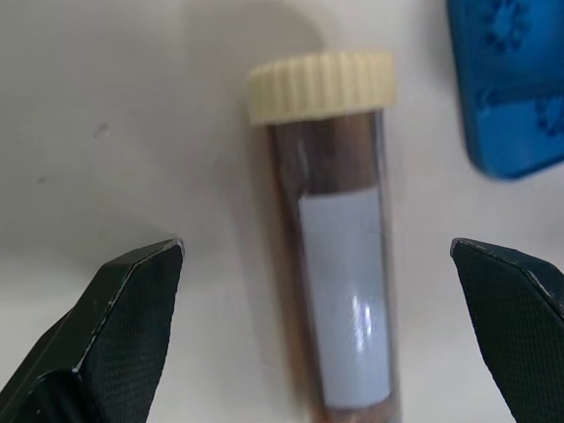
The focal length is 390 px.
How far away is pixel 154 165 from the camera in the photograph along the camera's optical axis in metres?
0.099

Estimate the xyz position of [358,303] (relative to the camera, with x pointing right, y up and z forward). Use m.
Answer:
(0.020, -0.023, 0.098)

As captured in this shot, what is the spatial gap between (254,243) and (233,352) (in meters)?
0.034

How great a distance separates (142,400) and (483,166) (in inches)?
4.67

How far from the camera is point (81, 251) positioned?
0.321 ft

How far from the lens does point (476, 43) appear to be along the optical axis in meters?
0.114

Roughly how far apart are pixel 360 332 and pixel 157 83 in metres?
0.082

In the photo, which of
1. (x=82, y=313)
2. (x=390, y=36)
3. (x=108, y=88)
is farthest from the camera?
(x=390, y=36)

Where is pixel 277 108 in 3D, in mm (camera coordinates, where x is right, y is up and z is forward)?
(-1, 23, 86)

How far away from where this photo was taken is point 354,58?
0.273 feet

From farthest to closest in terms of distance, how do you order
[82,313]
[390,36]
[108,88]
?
[390,36]
[108,88]
[82,313]

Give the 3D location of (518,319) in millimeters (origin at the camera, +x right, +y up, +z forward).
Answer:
(45, -21, 72)

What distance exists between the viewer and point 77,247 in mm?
97

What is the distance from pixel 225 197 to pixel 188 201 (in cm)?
1.0

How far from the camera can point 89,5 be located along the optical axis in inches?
3.47

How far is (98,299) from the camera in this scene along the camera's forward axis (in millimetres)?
66

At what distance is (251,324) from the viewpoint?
116 millimetres

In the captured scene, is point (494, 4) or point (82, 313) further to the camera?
point (494, 4)

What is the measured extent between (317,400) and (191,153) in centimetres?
7.7

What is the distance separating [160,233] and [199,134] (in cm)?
2.8

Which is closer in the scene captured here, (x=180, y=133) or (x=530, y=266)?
(x=530, y=266)

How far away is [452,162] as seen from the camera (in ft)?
0.432

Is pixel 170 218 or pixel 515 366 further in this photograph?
pixel 170 218
